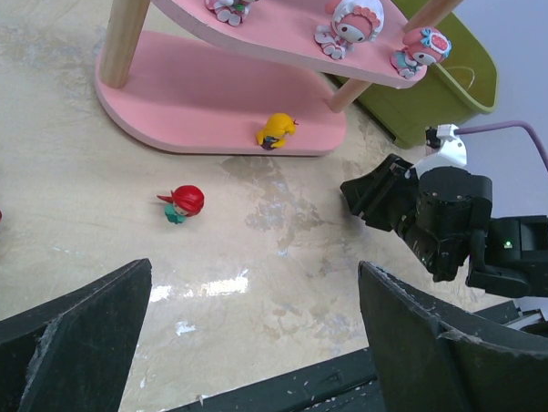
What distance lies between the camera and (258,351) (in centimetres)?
39.1

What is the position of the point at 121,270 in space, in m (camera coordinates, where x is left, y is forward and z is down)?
(0.055, 0.127, 0.023)

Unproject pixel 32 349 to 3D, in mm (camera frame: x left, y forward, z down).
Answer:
(49, 71, 29)

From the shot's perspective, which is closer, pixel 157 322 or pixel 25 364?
pixel 25 364

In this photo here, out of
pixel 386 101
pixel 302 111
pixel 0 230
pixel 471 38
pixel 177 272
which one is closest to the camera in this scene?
pixel 0 230

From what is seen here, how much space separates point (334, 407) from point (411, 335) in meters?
0.37

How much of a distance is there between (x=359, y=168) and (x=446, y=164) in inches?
8.12

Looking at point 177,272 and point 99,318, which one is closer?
point 99,318

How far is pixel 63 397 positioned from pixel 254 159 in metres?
0.44

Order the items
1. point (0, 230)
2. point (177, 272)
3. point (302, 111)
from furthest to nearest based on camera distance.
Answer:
point (302, 111) → point (177, 272) → point (0, 230)

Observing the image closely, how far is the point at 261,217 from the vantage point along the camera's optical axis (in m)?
0.47

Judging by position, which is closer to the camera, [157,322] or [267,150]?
[157,322]

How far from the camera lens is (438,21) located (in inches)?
18.18

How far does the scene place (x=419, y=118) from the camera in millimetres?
656

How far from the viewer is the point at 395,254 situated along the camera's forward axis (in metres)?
0.58

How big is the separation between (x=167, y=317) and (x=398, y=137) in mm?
558

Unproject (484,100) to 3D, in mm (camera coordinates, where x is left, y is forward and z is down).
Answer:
(-408, 684, -203)

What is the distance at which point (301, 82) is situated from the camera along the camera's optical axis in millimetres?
595

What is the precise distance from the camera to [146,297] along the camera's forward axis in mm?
140

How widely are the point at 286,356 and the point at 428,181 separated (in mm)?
249

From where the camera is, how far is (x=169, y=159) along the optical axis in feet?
1.43

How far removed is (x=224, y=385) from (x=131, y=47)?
354mm

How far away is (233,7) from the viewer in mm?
283
